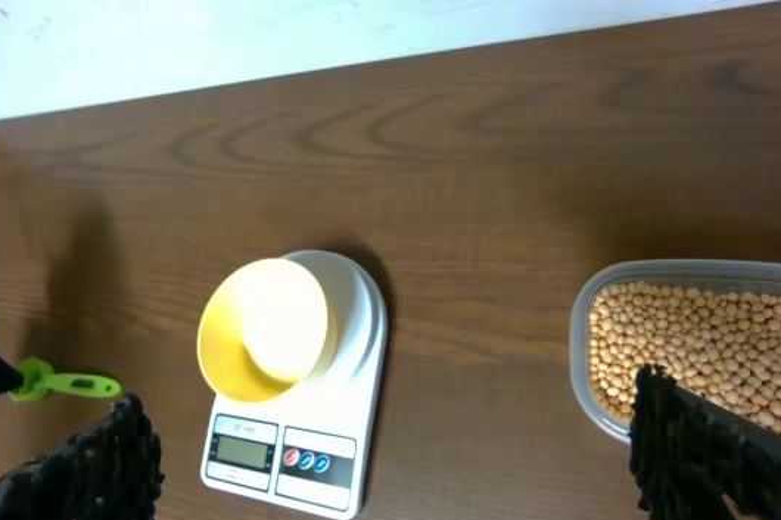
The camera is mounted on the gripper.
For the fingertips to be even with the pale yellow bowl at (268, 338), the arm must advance 28.6 cm.
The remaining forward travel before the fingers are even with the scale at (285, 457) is 22.4 cm.
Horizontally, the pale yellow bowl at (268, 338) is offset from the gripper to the left.
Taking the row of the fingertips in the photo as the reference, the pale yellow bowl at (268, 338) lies above it.
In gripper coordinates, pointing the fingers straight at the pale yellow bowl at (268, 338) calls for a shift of 10.0 cm left and 16.6 cm down.
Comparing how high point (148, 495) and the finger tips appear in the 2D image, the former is lower.
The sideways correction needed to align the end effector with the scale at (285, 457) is 8.1 cm left.
